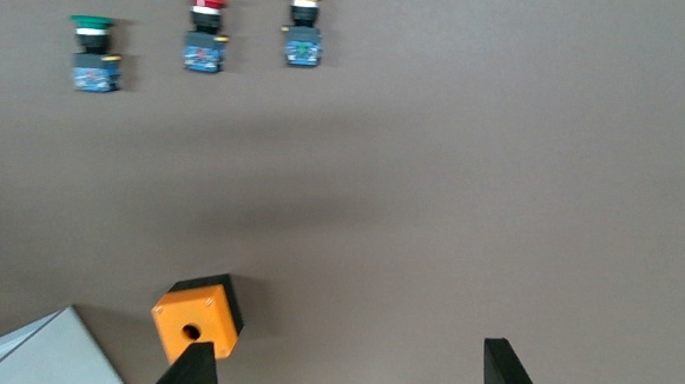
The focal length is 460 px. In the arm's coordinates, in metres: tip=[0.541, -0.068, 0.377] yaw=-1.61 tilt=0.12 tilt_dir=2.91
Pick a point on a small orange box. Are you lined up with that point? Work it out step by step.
Small orange box: pixel (190, 316)
Where the gripper would land: (375, 156)
Offset right in the image ~ -0.210 m
Offset up in the image ~ -0.171 m
Image right, in the arm's axes = (cos(yaw), sin(yaw)) = (cos(-1.61), sin(-1.61)) = (-0.039, -0.999)
Image up, in the arm's axes = (-sin(yaw), cos(yaw)) = (0.999, -0.039)
Move = offset right * image right + offset up * image up = -0.210 * (-0.039, -0.999) + (-0.171) * (0.999, -0.039) = (-0.163, 0.216) m
New position = tip + move = (0.541, -0.068) + (-0.163, 0.216) = (0.378, 0.148) m
Distance to move = sqrt((-0.163)**2 + 0.216**2) = 0.271 m
Lined up (within 0.02 m)? 0.271 >= 0.02, so no
